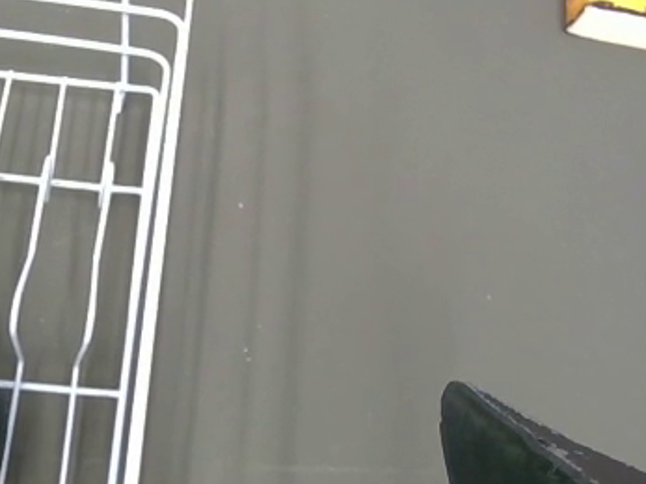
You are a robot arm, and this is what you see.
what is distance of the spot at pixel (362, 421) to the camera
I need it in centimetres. 38.1
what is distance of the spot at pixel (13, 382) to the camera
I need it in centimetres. 34.2
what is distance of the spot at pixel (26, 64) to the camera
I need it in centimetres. 41.1
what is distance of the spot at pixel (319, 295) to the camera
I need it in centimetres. 40.1
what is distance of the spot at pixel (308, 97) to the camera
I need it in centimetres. 44.4
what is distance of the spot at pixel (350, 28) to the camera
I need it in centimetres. 46.8
